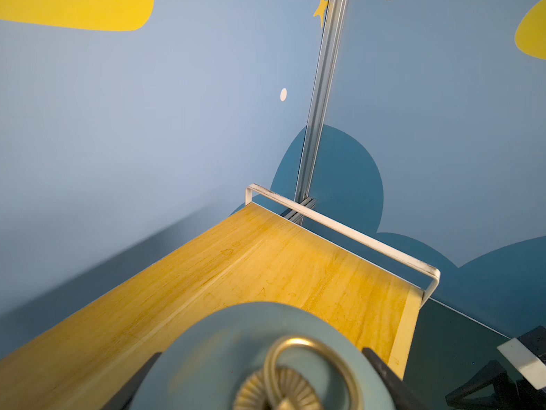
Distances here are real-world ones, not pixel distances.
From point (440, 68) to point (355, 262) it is 19.8 inches.
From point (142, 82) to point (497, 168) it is 26.9 inches.
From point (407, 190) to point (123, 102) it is 25.2 inches.
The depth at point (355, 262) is 9.2 inches.
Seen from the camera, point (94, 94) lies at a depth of 9.9 inches.
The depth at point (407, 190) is 24.8 inches.
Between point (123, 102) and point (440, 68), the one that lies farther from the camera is point (440, 68).
